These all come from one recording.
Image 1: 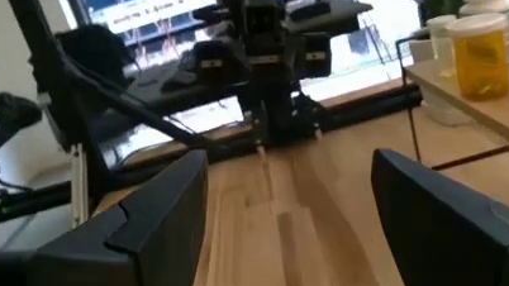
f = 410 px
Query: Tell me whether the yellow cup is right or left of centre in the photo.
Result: right
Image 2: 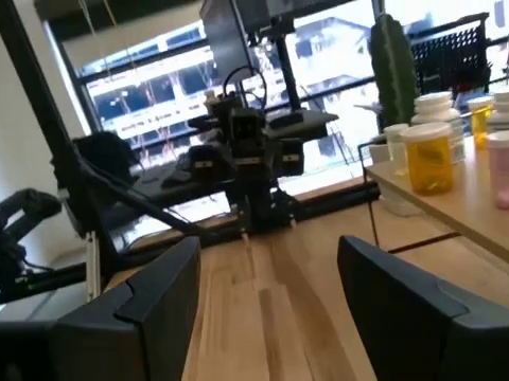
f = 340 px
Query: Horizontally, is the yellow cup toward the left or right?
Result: right
